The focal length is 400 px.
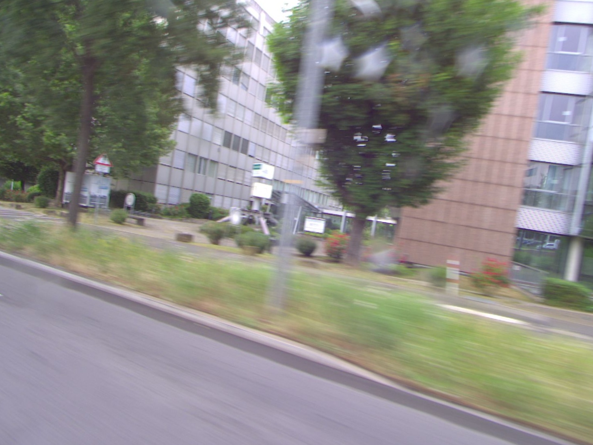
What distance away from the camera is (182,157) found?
3849 centimetres

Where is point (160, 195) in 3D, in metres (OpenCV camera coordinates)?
(-12.18, -2.31, 36.73)

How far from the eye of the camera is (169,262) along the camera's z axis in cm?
861

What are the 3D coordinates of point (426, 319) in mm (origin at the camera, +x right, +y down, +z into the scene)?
(1843, 1316, 5549)

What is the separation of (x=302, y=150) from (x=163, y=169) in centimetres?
3318

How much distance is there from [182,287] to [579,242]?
21845 mm

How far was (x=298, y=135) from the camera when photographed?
590 cm

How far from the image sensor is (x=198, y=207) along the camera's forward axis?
35.1 meters

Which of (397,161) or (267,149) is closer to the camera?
(397,161)

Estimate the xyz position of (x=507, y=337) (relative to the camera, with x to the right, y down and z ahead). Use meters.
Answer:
(3.06, 1.59, 5.62)

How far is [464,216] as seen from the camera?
2158 cm

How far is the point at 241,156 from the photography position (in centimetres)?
4623

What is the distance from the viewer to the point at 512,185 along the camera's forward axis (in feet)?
69.1

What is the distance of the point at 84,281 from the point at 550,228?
22172mm

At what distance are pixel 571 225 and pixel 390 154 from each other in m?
13.8

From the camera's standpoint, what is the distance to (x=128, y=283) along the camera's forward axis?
7.33m

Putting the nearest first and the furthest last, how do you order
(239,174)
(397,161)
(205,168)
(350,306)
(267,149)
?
(350,306)
(397,161)
(205,168)
(239,174)
(267,149)

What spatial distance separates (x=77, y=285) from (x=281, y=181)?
4856cm

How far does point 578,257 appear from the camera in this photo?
20563 mm

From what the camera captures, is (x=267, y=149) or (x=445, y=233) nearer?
(x=445, y=233)

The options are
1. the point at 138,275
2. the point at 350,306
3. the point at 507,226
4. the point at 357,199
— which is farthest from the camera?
the point at 507,226

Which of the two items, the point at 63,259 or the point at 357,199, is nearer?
the point at 63,259

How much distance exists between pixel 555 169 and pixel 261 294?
21464 mm
